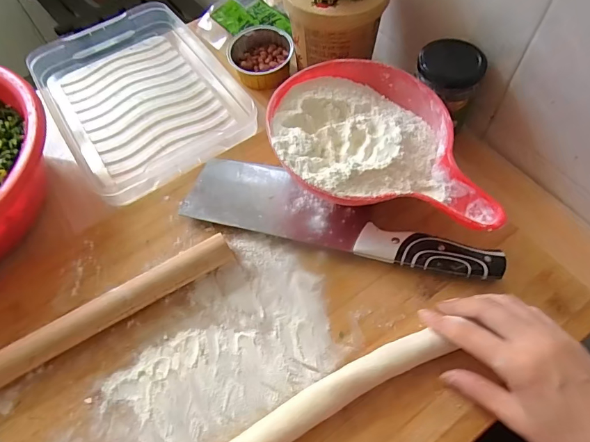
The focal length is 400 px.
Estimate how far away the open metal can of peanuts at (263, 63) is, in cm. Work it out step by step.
Endpoints: (226, 55), (292, 55)
Actual size ≈ 8.4 cm
Size in the image = 292 - 226 = 66 px
Distance from the camera = focal length * actual size / size in the image = 400 * 8.4 / 66 = 50.9 cm
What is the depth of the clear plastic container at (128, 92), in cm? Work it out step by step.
Endpoints: (63, 138), (215, 55)
Actual size ≈ 21.5 cm
Size in the image = sqrt((215 - 63)^2 + (138 - 55)^2) = 173 px
Distance from the camera = focal length * actual size / size in the image = 400 * 21.5 / 173 = 49.7 cm
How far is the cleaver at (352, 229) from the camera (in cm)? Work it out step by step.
Endpoints: (193, 183), (504, 253)
Actual size ≈ 30.3 cm
Size in the image = sqrt((504 - 193)^2 + (253 - 183)^2) = 319 px
Distance from the camera = focal length * actual size / size in the image = 400 * 30.3 / 319 = 38.0 cm
